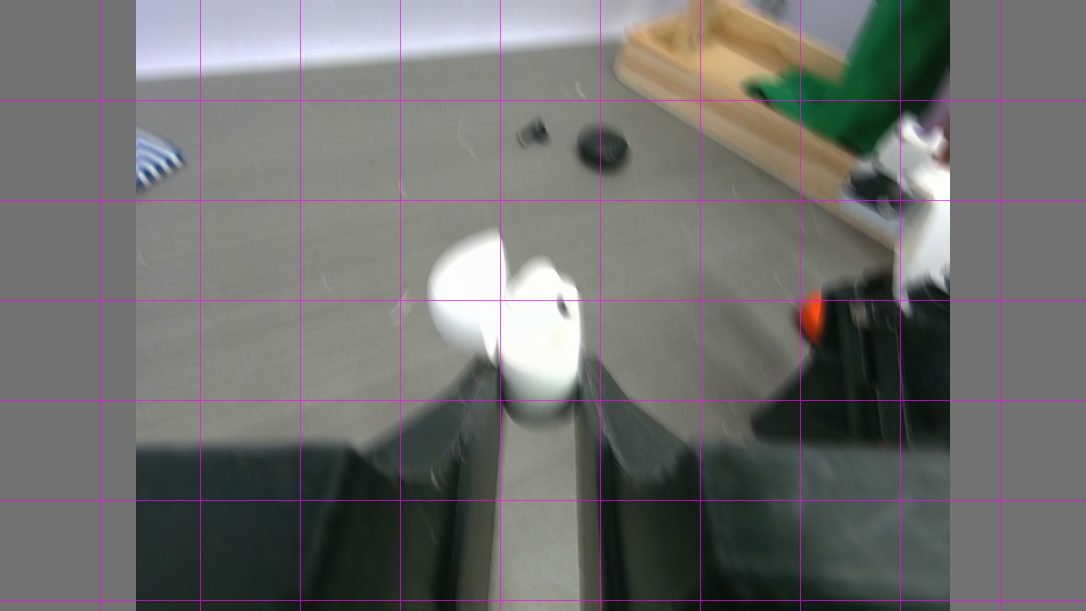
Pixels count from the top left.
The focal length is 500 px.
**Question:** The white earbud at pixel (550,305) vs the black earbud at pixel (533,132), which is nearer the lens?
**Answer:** the white earbud

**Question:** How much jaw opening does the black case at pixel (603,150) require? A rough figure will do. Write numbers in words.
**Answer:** forty-eight millimetres

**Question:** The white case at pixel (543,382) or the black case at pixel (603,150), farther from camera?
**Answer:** the black case

